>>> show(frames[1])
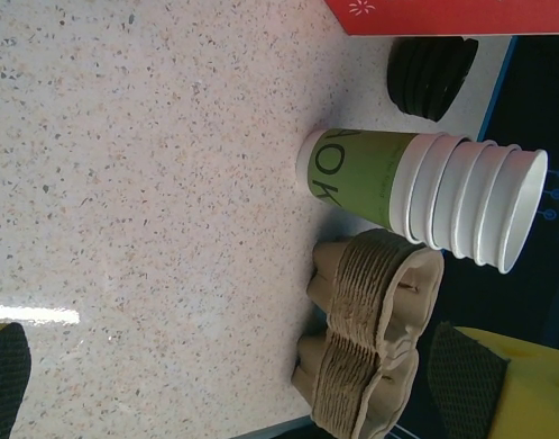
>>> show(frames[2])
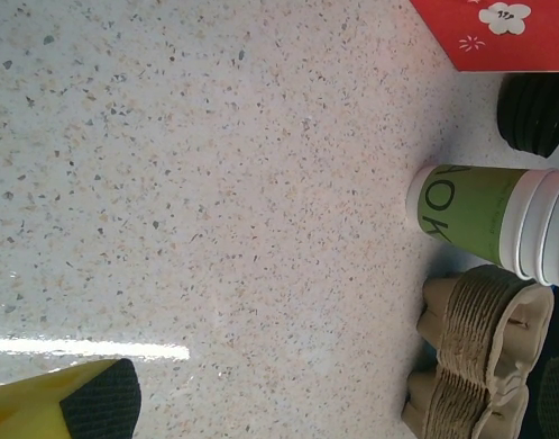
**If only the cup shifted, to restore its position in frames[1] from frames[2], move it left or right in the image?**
Left.

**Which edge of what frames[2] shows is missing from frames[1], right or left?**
Left.

